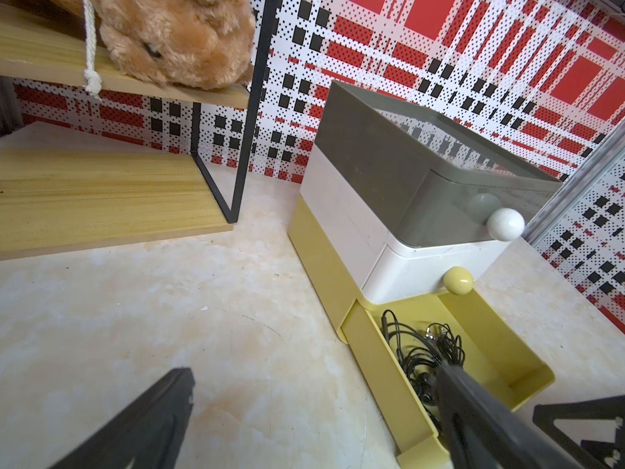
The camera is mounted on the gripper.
Query: What is the depth value of pixel column 200, row 247?
Result: About 348 millimetres.
Query: What is the depth value of pixel column 453, row 88?
Result: About 526 millimetres.
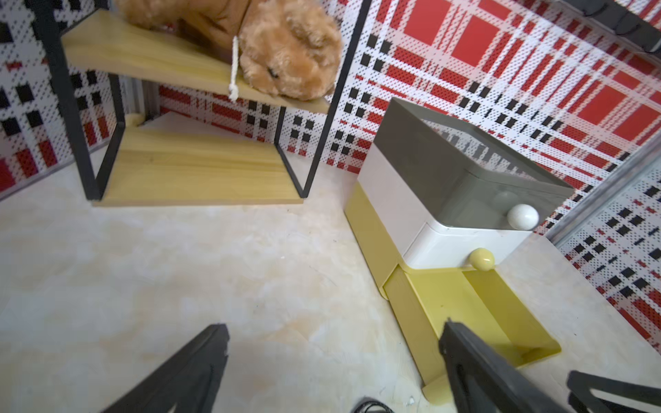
Query: What is the depth value of pixel column 576, row 36?
Result: About 476 millimetres.
Query: What is the depth value of pixel column 532, row 108?
Result: About 563 millimetres.
